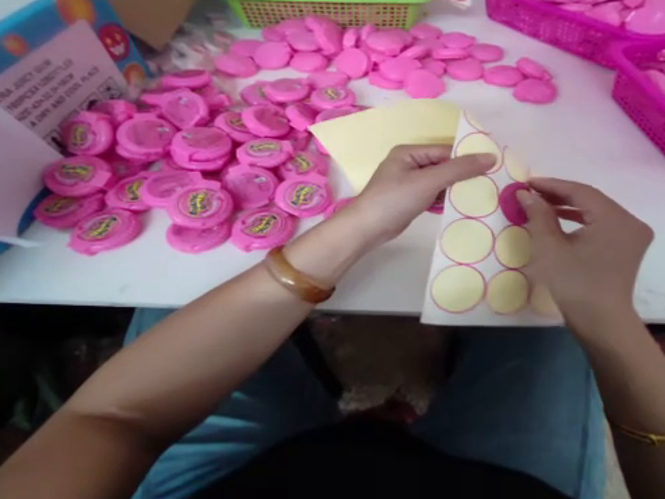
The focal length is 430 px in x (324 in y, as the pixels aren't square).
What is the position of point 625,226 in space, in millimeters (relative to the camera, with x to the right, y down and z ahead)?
(180, -17, 247)

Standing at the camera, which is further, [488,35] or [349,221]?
[488,35]

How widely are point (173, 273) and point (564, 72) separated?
595 mm

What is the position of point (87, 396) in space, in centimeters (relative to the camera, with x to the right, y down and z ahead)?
(-13.5, 10.3, 29.9)

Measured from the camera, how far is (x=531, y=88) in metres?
0.49

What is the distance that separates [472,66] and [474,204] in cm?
38.1

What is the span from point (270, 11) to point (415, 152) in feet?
1.65

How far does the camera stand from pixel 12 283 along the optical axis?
41.9cm

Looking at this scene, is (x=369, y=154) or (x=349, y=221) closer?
(x=349, y=221)

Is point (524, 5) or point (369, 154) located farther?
point (524, 5)

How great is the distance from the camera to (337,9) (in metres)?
0.56

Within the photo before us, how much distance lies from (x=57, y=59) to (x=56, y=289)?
279mm

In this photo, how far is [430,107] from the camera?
0.33 metres

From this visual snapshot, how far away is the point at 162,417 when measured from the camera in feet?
1.02

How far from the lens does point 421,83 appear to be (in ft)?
1.60

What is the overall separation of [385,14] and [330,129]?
0.38 m

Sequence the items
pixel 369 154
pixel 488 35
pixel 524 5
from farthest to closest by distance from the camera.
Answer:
pixel 488 35 → pixel 524 5 → pixel 369 154

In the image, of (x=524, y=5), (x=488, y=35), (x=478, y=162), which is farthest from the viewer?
(x=488, y=35)

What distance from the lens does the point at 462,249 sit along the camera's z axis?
30.0 centimetres

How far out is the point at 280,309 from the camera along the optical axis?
30.4 centimetres

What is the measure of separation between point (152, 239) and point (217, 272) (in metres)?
0.07

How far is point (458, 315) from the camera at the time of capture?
1.026 ft

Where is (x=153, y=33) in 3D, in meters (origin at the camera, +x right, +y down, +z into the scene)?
(-0.243, -0.379, 0.523)
